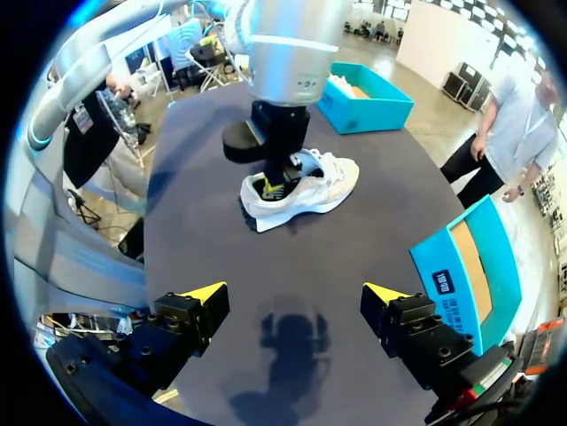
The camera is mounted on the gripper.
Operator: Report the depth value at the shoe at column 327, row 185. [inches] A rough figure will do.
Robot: 15 inches or so.
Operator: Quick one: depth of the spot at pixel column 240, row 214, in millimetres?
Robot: Approximately 422 millimetres.
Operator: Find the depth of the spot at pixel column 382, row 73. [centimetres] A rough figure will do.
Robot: Somewhere near 271 centimetres.
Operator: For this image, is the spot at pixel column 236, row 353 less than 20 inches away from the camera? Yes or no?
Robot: Yes
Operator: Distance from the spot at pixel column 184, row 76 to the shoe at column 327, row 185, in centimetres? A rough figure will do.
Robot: About 379 centimetres apart.
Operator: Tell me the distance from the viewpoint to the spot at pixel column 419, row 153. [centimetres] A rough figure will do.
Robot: 55 centimetres from the camera.
